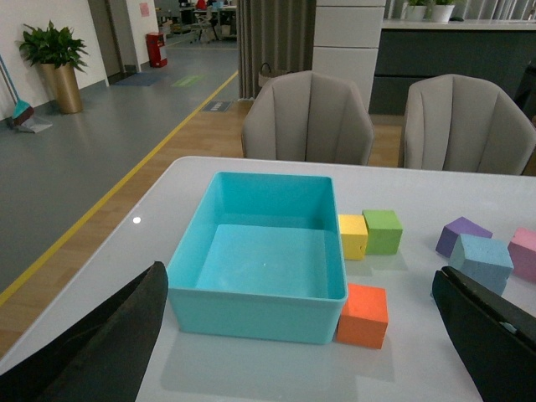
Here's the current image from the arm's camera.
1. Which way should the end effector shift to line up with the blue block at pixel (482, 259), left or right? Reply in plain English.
Right, that's it.
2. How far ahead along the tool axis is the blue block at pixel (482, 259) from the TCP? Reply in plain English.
I'd say 26.8 centimeters.
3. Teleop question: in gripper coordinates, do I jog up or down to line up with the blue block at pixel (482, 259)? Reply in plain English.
You'd move down.
